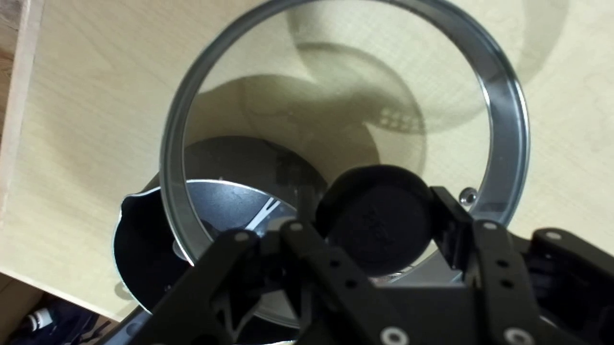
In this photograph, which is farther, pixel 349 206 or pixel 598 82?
pixel 598 82

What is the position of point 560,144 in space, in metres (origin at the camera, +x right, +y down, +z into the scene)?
(0.232, -0.027, 0.327)

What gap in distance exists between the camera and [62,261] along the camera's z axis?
0.475 metres

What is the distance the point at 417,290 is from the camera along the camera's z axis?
0.312ft

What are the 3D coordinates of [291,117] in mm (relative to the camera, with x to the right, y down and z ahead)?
(-17, -54, 334)

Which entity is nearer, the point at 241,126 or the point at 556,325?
the point at 556,325

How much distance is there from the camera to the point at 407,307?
0.290 feet

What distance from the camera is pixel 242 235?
0.115 meters

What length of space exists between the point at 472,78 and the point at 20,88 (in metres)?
0.432

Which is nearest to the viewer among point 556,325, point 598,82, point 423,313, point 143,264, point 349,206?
point 423,313

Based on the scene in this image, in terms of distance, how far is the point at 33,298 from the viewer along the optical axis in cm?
166.2

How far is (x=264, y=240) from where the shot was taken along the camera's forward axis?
0.123 m

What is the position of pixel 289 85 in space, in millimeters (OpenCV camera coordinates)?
(-19, -80, 319)

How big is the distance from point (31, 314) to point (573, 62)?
7.153ft

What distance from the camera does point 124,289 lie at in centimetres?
49.3

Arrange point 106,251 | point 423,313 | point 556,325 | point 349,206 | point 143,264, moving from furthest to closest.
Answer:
point 106,251
point 143,264
point 349,206
point 556,325
point 423,313

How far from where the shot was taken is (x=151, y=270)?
0.370m

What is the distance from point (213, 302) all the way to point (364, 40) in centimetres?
26.2

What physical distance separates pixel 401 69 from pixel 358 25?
0.173 feet

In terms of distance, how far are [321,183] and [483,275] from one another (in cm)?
26.5

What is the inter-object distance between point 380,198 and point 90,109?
33.0cm

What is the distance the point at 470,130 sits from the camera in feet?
1.073

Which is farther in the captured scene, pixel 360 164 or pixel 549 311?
pixel 360 164
